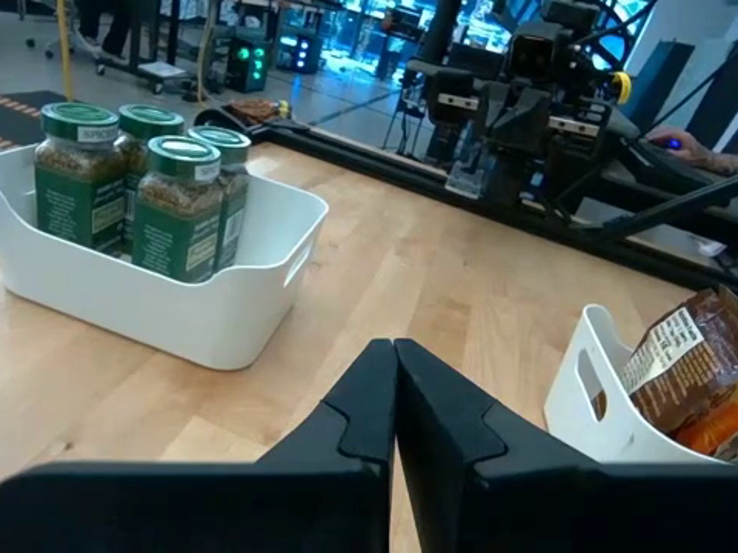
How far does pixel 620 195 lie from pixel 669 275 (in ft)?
0.967

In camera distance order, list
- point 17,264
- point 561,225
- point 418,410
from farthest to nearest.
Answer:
point 561,225
point 17,264
point 418,410

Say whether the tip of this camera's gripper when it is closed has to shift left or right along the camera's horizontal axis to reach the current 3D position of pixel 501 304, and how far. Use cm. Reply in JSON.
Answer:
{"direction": "right", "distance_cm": 12.5}

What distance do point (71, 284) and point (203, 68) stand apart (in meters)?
4.791

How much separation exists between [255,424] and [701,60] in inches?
244.11

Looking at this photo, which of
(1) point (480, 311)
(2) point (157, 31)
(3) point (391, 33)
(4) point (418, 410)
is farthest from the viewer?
(3) point (391, 33)

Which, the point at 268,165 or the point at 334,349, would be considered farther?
the point at 268,165

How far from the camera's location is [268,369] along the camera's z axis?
0.315 metres

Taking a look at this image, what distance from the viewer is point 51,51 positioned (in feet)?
13.958

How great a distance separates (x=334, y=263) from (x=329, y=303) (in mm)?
75

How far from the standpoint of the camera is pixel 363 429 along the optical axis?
6.5 centimetres

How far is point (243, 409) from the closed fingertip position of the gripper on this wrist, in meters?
0.195

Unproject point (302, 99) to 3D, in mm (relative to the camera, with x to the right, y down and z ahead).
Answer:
(-629, -1652, 4619)

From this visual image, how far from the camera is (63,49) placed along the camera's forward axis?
43.78 inches

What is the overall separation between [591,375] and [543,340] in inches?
6.18

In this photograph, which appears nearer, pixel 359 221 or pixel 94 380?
pixel 94 380

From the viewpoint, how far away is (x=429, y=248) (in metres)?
0.566

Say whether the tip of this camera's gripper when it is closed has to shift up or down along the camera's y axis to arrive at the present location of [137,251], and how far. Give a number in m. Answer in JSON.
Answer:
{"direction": "up", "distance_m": 0.037}

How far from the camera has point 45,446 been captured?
0.734 ft

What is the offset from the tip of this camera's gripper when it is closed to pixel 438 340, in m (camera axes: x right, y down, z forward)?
(0.052, 0.031, 0.296)

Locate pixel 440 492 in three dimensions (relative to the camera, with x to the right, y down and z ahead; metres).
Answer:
(0.010, 0.031, 0.071)

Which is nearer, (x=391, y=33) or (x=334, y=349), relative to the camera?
(x=334, y=349)

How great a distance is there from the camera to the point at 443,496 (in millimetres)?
69

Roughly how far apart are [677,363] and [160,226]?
1.016ft

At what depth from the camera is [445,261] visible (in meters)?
0.548

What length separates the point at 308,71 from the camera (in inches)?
197.97

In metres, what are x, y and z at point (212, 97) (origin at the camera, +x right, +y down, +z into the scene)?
(-1.417, -1.621, 4.440)
